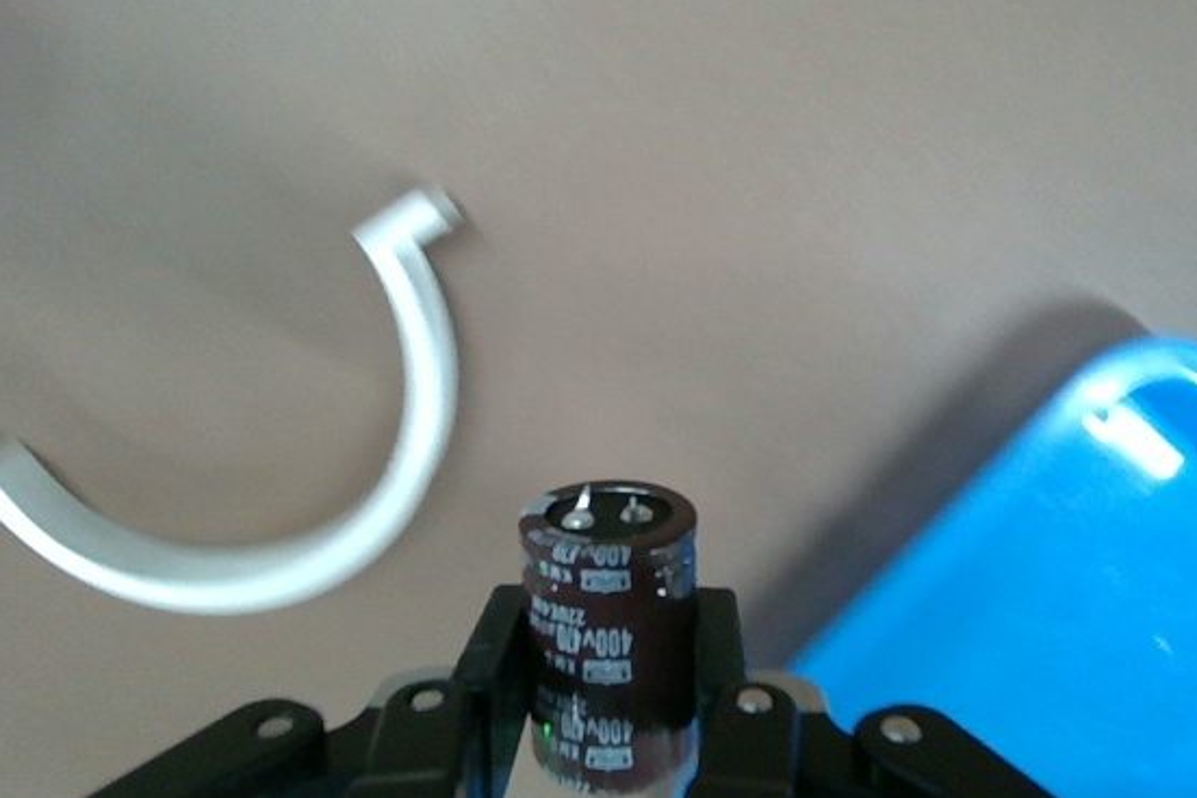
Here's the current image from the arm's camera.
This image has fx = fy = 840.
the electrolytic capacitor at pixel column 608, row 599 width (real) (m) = 0.027
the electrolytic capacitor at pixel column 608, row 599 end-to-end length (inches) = 2.0
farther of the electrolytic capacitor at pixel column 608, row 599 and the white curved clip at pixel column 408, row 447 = white curved clip
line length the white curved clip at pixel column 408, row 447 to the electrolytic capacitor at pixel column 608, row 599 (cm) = 16.0
